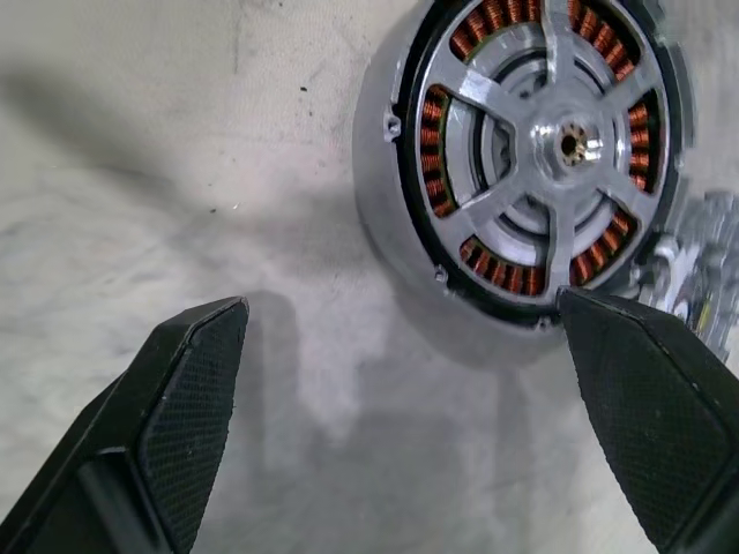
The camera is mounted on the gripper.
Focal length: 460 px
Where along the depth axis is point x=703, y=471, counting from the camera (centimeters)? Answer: Somewhere near 6.0 cm.
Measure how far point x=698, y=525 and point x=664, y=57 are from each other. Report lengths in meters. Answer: Looks like 0.119 m.
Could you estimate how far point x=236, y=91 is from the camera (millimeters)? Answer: Around 100 mm.
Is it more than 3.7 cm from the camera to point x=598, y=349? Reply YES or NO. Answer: YES
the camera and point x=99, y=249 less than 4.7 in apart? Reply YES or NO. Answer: YES
